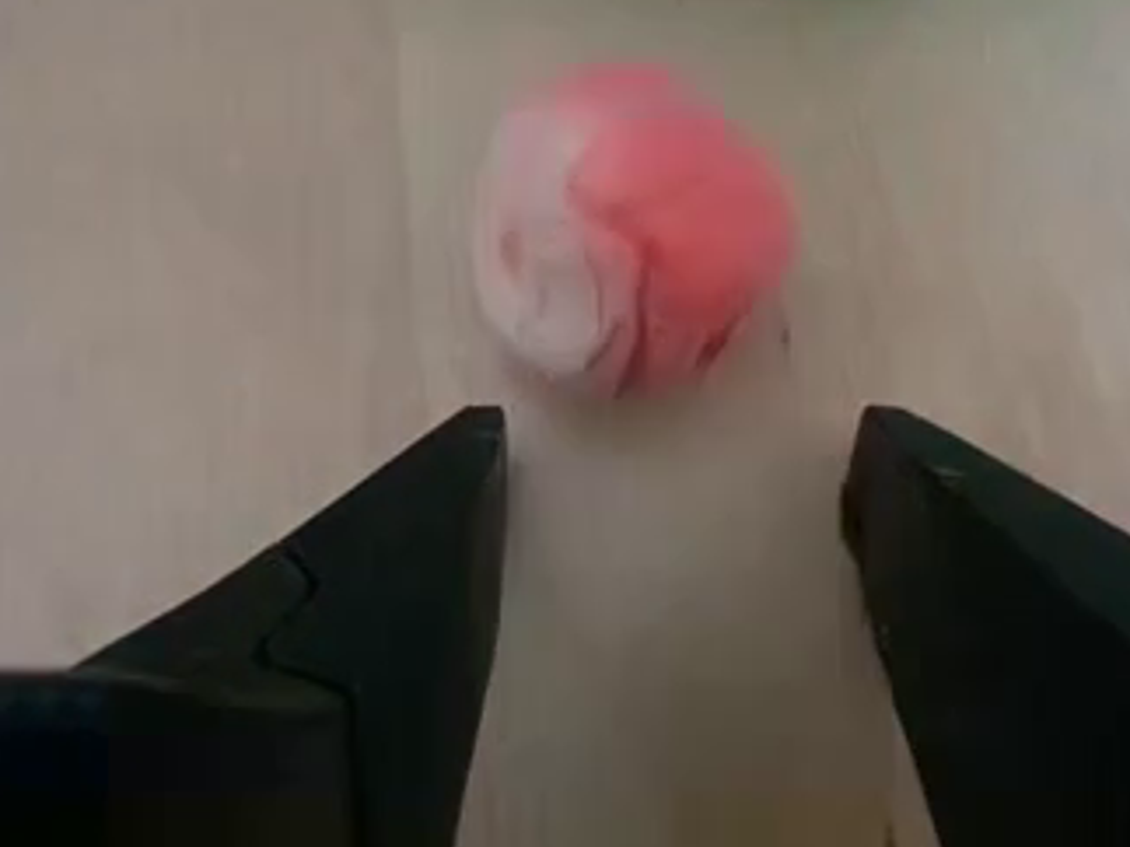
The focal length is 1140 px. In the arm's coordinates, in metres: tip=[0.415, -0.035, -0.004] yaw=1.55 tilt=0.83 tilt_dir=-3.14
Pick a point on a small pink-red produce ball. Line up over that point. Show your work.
Small pink-red produce ball: pixel (631, 229)
Spot straight below the gripper: (670, 459)
Error right in the image ≈ -0.004 m
Error up in the image ≈ 0.013 m
Image right, in the arm's axes = (cos(yaw), sin(yaw)) = (cos(1.55), sin(1.55)) = (0.021, 1.000)
Image up, in the arm's axes = (-sin(yaw), cos(yaw)) = (-1.000, 0.021)
Move = error right × image right + error up × image up = -0.004 × (0.021, 1.000) + 0.013 × (-1.000, 0.021) = (-0.013, -0.004) m
New position = tip + move = (0.415, -0.035) + (-0.013, -0.004) = (0.402, -0.039) m
Length of the move = √((-0.013)² + (-0.004)²) = 0.014 m
Lined up before moving (within 0.02 m)? 0.014 < 0.02, so yes
